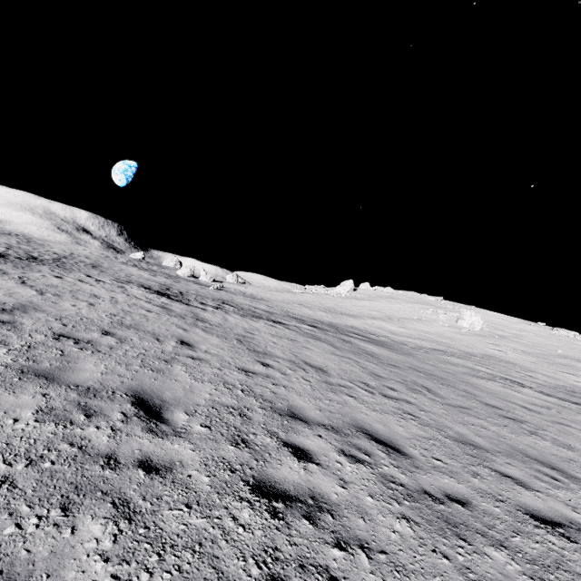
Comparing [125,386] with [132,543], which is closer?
[132,543]

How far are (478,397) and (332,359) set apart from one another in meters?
5.62

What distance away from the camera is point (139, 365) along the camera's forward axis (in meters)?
5.88

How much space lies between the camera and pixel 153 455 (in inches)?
133

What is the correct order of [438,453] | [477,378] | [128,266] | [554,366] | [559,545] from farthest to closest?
[128,266], [554,366], [477,378], [438,453], [559,545]

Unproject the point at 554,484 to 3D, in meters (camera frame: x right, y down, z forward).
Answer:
(4.93, 3.62, 5.43)

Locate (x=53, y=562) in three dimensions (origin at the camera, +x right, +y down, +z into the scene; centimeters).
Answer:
(-166, 190, 203)

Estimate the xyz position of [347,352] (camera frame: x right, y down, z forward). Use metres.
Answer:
(2.61, 2.86, 13.38)

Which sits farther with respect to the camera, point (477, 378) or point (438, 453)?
point (477, 378)

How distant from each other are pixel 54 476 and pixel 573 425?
14.6m

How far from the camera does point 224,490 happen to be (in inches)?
123

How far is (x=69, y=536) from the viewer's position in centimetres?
224

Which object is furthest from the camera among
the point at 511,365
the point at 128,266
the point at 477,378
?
the point at 128,266

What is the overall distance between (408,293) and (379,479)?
191ft

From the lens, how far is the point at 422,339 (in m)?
27.7

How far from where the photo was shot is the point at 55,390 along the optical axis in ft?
13.7

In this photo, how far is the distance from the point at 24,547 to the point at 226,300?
23.4 m

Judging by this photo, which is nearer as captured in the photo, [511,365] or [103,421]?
[103,421]

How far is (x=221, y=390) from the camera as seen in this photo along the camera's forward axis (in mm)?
5695

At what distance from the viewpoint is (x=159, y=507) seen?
2.71 metres

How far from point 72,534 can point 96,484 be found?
1.79ft

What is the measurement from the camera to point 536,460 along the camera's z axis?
20.9 ft

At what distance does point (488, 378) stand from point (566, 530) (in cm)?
1344
